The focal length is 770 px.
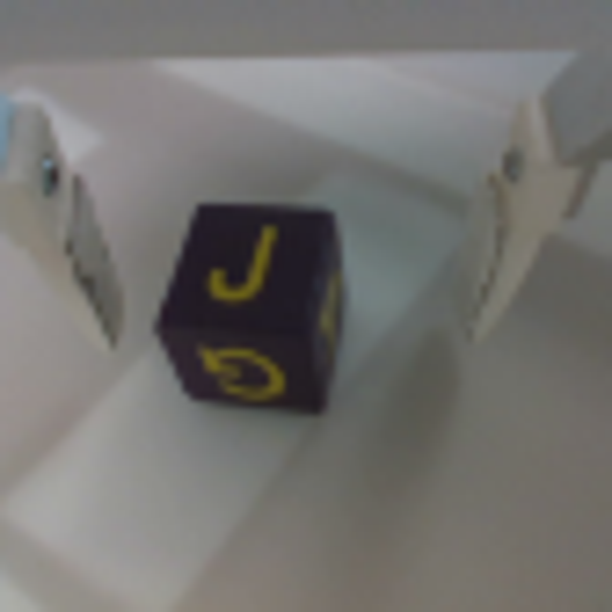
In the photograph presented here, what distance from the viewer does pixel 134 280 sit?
0.709ft

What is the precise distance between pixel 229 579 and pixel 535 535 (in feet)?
0.211

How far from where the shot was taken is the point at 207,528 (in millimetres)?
169

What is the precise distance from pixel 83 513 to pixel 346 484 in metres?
0.059

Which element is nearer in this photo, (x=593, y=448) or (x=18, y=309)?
(x=593, y=448)

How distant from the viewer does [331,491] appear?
0.171m

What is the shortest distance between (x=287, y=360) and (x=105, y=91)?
0.517ft

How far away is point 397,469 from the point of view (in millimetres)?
173

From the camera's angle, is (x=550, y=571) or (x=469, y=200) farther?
(x=469, y=200)

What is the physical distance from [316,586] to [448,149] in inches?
5.50

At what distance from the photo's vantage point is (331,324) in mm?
179

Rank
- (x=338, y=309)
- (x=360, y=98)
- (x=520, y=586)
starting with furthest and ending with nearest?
(x=360, y=98), (x=338, y=309), (x=520, y=586)

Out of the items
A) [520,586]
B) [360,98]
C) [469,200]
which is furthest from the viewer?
[360,98]

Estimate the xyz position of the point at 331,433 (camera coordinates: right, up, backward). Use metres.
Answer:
(0.004, -0.030, -0.180)

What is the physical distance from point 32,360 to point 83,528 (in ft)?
0.169

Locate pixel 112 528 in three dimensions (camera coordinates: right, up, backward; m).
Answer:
(-0.044, -0.049, -0.171)

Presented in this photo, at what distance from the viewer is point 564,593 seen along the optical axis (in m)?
0.153

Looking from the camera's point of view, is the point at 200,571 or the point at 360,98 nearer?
the point at 200,571

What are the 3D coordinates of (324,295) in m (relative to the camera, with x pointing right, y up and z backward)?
(0.002, 0.003, -0.167)

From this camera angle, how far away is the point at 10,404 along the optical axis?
0.194 meters

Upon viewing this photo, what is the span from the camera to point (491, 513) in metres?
0.164

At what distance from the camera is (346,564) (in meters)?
0.160

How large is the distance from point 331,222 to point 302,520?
0.218 feet
